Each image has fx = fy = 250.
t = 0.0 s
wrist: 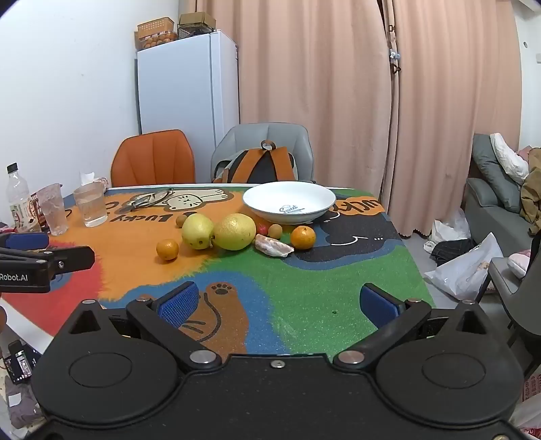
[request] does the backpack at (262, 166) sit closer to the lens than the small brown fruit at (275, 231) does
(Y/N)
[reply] N.
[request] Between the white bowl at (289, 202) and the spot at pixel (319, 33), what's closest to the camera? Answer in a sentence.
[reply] The white bowl at (289, 202) is nearer.
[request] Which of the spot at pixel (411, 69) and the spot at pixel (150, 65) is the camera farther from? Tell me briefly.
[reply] The spot at pixel (411, 69), by depth.
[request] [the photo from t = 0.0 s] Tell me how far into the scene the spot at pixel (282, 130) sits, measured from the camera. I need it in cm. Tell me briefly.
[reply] 109.7 cm.
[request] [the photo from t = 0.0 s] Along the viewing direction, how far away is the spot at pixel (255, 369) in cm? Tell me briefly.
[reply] 5.4 cm.
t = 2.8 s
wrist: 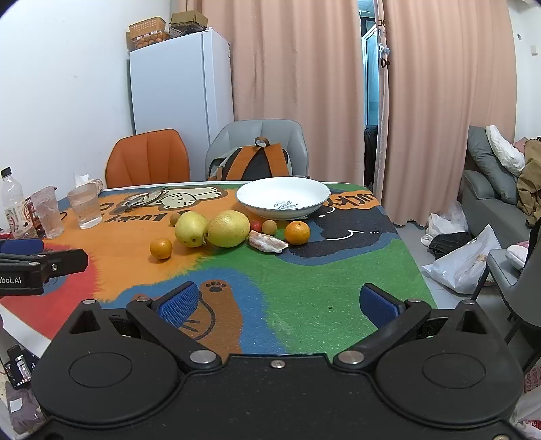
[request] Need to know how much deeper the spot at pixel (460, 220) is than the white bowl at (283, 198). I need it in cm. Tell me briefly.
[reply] Looks like 101.5 cm.
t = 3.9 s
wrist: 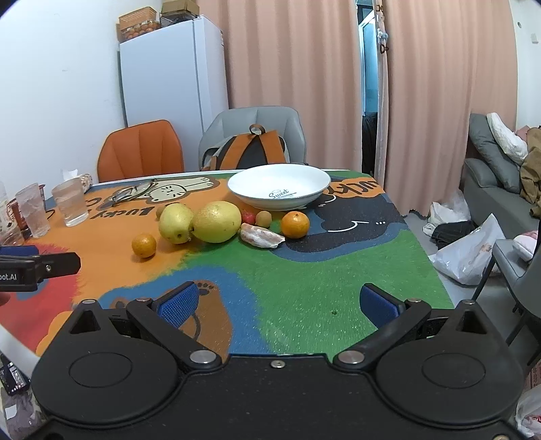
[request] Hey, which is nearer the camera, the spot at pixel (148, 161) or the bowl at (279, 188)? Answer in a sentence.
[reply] The bowl at (279, 188) is closer to the camera.
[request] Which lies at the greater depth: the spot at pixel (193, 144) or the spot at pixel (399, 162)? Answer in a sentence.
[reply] The spot at pixel (399, 162) is further away.
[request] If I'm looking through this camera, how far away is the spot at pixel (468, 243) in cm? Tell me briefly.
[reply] Somewhere near 122.6 cm.
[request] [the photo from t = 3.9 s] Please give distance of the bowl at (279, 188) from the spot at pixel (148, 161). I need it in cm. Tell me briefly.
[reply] Estimated: 96.8 cm.
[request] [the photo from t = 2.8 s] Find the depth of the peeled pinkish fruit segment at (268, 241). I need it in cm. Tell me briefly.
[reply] Maybe 40.1 cm.
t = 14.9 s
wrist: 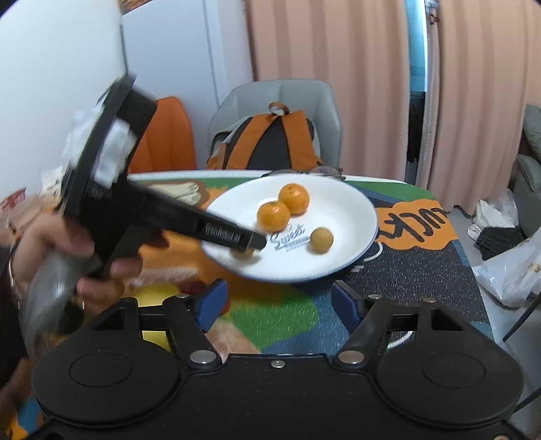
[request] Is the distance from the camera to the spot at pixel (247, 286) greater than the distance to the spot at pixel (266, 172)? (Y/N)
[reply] N.
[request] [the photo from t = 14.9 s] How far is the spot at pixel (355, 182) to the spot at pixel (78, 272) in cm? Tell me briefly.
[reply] Looks like 41.2 cm.
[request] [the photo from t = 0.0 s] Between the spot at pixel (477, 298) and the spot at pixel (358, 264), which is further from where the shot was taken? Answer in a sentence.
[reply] The more distant is the spot at pixel (477, 298).
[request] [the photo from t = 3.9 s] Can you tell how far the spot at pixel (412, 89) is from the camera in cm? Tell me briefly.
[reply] 138.1 cm or so.
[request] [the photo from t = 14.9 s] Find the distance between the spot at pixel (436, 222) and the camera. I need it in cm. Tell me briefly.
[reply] 31.1 cm.
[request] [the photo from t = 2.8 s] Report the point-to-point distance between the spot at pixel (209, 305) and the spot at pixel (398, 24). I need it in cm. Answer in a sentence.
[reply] It's about 197.3 cm.
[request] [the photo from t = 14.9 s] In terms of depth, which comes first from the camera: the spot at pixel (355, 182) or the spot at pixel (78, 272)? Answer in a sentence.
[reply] It's the spot at pixel (78, 272).
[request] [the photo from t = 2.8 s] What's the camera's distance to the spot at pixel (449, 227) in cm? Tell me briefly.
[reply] Looks like 165.0 cm.
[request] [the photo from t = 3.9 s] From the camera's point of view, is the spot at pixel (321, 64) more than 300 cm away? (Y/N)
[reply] N.
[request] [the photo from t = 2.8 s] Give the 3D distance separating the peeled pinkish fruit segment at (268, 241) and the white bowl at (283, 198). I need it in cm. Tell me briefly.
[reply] Close to 21.5 cm.
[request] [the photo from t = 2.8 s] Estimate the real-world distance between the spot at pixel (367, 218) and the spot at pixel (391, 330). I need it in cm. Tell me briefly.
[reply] 46.4 cm
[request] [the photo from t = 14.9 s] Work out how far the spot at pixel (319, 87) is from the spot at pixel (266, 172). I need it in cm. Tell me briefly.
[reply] About 44.0 cm, straight-line.
